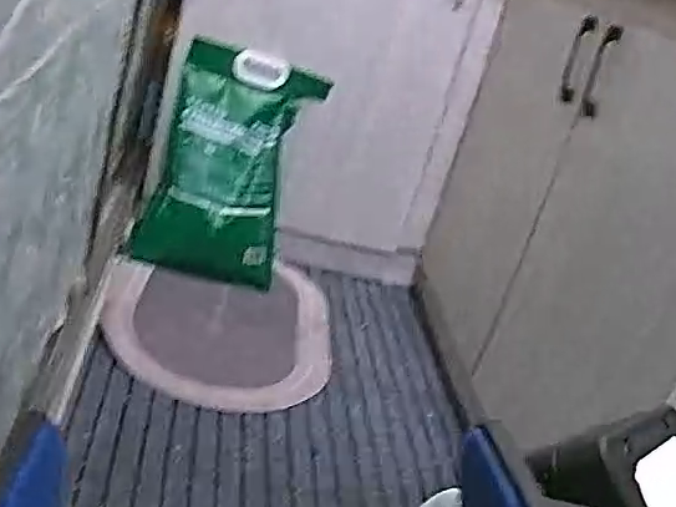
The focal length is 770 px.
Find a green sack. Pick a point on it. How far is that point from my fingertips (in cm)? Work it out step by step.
Where the fingertips would meet: at (254, 434), depth ≈ 13.1 cm
Green sack: at (211, 221), depth ≈ 136.5 cm
Forward = object depth - fingertip depth = 136.5 - 13.1 = 123.4 cm
Right of the fingertips ≈ -8.0 cm
Down from the fingertips ≈ -5.9 cm
Total distance = √(forward² + right² + down²) = √(123.4² + (-8.0)² + (-5.9)²) = 123.8 cm
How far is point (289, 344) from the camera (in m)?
1.271
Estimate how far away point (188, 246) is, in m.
1.376
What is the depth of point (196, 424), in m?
1.015
